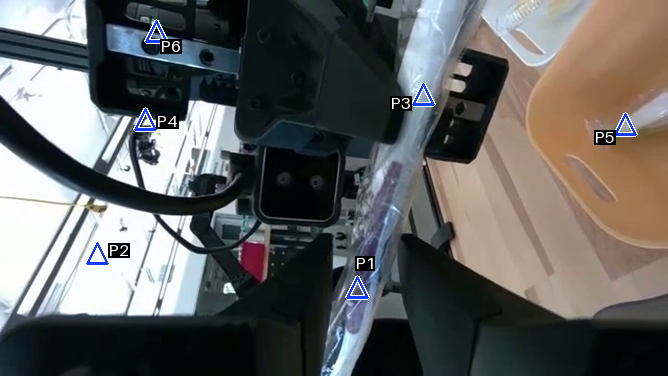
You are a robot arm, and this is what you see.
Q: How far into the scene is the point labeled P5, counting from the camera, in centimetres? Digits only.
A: 23.6
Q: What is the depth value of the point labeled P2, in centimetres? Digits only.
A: 259.8
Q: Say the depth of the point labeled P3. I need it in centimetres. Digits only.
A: 8.7
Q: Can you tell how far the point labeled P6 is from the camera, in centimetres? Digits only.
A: 13.1
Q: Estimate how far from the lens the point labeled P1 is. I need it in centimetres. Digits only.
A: 10.1
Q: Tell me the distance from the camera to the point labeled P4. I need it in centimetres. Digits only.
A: 13.9
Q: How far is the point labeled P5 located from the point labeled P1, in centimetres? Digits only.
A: 25.1
